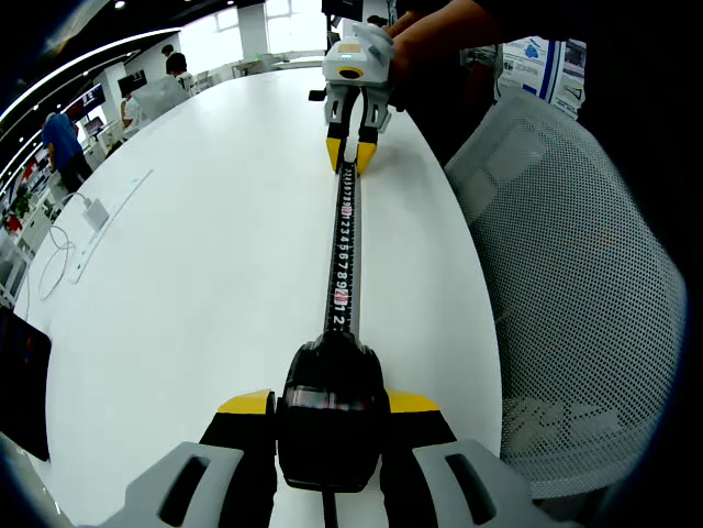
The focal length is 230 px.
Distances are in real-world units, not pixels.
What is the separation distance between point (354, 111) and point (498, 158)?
371 mm

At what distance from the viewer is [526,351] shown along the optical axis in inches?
6.35

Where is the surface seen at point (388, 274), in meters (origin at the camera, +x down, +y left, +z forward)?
(-0.003, -0.045, 0.212)

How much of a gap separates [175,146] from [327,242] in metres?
0.52

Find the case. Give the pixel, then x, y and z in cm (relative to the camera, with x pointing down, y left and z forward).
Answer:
[330,409], at (4.7, 0.3, 7.5)

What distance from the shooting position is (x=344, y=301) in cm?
19.2

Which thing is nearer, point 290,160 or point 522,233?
point 522,233

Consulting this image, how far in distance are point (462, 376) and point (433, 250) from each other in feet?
0.42

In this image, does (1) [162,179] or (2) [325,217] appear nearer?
(2) [325,217]

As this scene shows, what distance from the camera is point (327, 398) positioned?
7.9 cm

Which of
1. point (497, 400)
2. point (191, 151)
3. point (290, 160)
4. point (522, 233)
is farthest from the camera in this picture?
point (191, 151)

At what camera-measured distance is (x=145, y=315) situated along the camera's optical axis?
7.16 inches

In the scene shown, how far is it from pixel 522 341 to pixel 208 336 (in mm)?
293

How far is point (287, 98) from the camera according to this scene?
0.55m

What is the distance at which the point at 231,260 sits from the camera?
0.718 feet

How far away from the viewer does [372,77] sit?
193mm

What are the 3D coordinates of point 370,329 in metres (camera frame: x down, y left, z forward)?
(0.041, -0.025, 0.184)

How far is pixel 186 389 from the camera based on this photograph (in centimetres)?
14.9
